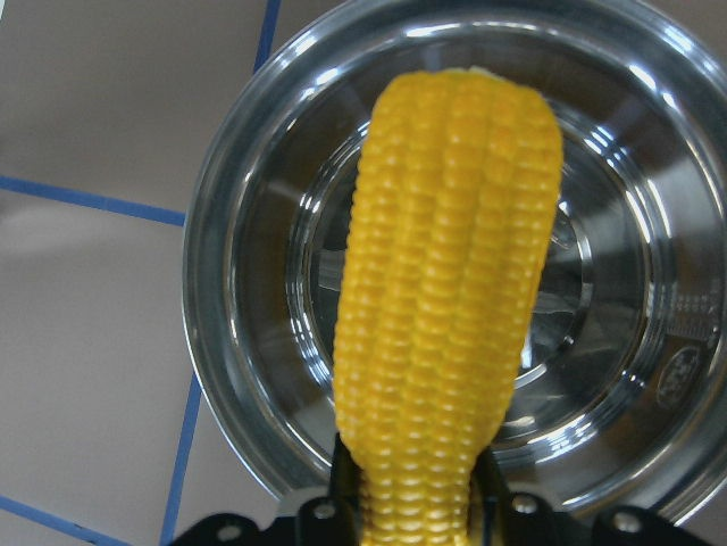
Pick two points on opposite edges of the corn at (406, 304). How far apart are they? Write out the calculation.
Real size: about 4.5 cm
Edges: (340, 295), (528, 323)
Apparent size = sqrt((528 - 340)^2 + (323 - 295)^2) = 190 px
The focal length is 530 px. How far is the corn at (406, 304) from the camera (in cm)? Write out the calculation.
Distance = focal length * real size / apparent size = 530 * 4.5 / 190 = 12.6 cm
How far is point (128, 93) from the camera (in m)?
0.395
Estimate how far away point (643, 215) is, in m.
0.258
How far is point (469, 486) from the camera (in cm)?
13.4
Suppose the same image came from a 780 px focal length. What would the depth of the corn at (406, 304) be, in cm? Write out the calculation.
Distance = focal length * real size / apparent size = 780 * 4.5 / 190 = 18.5 cm
